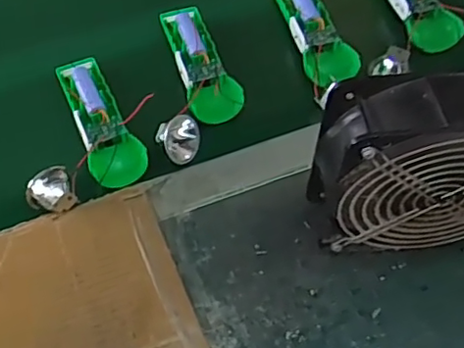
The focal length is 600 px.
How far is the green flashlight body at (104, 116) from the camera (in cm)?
56.7
